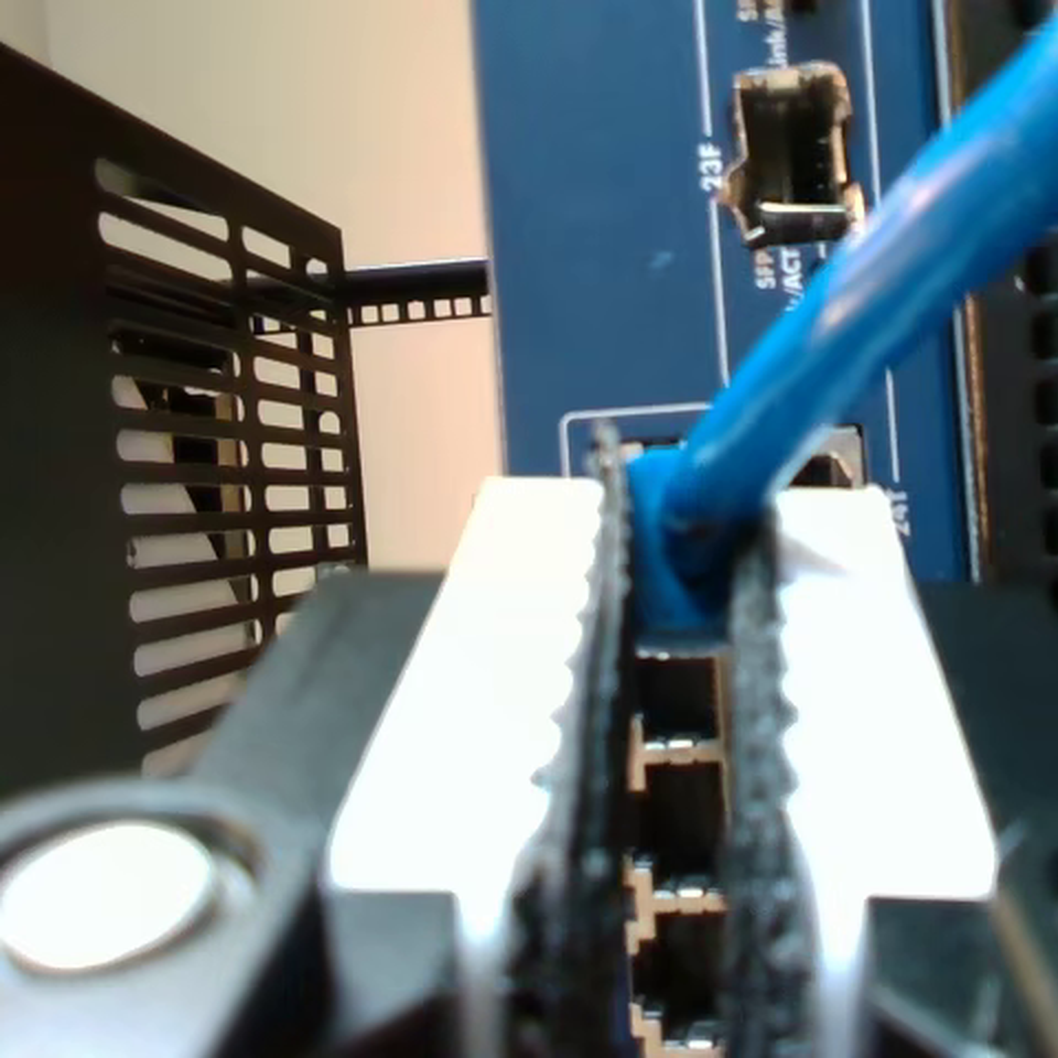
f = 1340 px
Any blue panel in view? Yes
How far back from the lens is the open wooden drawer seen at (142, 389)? No open wooden drawer in this image
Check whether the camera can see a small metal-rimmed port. Yes
